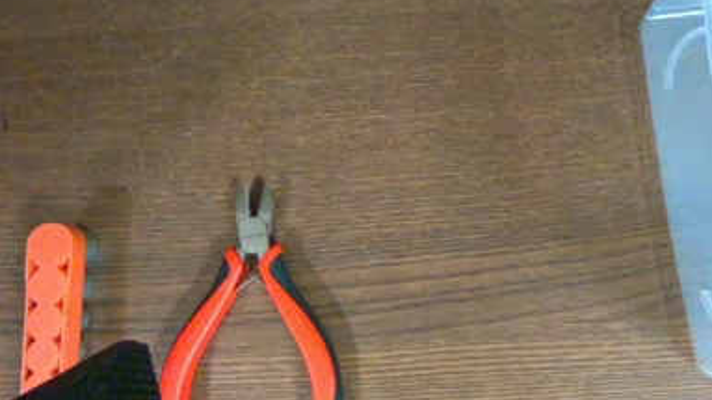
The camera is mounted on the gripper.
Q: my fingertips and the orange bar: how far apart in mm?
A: 214mm
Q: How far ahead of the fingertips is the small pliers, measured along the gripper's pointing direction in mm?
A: 146mm
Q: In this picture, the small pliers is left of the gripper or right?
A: left
